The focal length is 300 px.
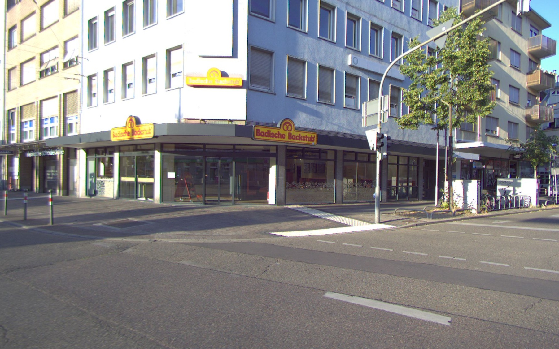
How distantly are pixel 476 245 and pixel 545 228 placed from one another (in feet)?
13.9

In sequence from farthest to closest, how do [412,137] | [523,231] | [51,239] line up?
[412,137] → [523,231] → [51,239]

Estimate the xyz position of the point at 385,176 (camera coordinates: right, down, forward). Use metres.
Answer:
(6.25, 0.10, 17.83)

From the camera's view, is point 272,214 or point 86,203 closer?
point 272,214

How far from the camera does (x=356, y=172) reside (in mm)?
23266

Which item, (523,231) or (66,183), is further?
(66,183)

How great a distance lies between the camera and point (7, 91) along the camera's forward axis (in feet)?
82.0

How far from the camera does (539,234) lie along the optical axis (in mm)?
8168

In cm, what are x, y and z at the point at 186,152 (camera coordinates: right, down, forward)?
(-415, -97, 1383)

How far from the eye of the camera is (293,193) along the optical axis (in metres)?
14.4

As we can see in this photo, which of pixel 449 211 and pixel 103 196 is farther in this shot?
pixel 103 196

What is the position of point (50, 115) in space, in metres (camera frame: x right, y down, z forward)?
(-15.25, -3.78, 20.93)

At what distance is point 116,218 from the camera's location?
10.4 m

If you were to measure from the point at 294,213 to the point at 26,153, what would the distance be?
24.1 m

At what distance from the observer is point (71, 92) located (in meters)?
19.3

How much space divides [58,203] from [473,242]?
17142 millimetres

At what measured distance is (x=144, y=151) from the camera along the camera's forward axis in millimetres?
14381

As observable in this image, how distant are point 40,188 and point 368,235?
23.7 meters

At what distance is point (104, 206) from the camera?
1334cm

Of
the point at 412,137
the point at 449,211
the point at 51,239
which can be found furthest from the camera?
the point at 412,137

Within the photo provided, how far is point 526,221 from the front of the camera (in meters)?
10.8

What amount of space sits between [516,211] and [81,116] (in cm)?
2299

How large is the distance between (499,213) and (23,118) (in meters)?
31.5
